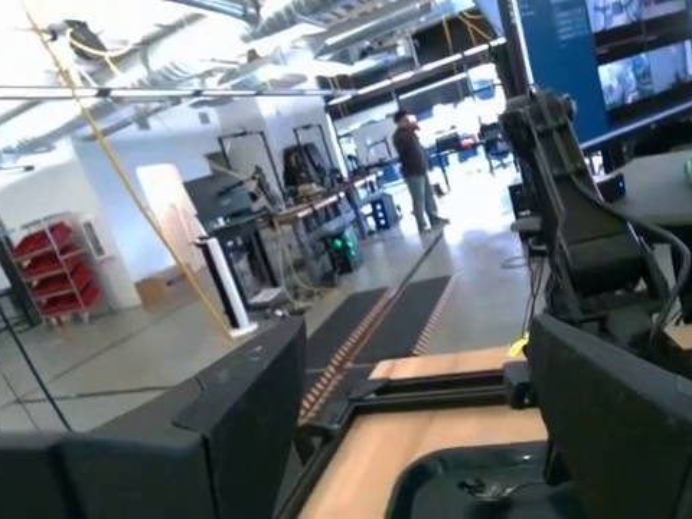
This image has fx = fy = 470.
What's the distance to point column 264, row 118 from the camera position? Approx. 18.0 feet
I'm checking: point column 417, row 477 further than 1 foot from the camera? Answer yes or no. Yes
Quick one: point column 457, row 263 or point column 264, row 492, which is farther out from the camera? Point column 457, row 263
Of point column 650, row 193 and point column 176, row 352, which one is farther from the camera? Point column 176, row 352
I'd like the distance from the camera to point column 108, row 62. Approx. 14.3 feet
Estimate how far point column 650, row 193 lies from point column 264, row 492 in the physical scene. Approx. 3.5 feet
Next, the distance between point column 108, row 62 and point column 264, row 118. Approx. 5.4 feet
